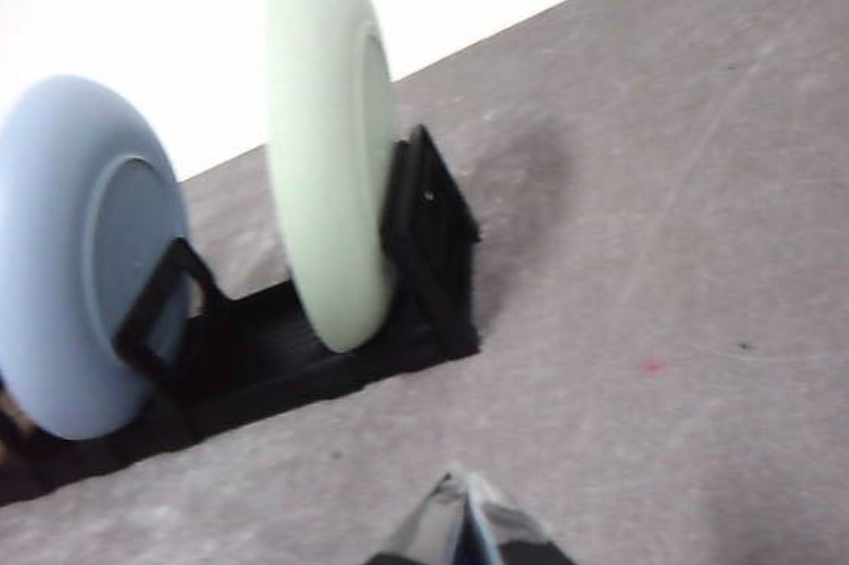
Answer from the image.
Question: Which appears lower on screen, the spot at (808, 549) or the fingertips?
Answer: the spot at (808, 549)

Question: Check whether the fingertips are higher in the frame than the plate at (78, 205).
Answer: no

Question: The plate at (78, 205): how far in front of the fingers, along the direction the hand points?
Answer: approximately 21.6 centimetres

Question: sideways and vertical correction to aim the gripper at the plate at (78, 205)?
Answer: 18.1 centimetres left; 1.9 centimetres up

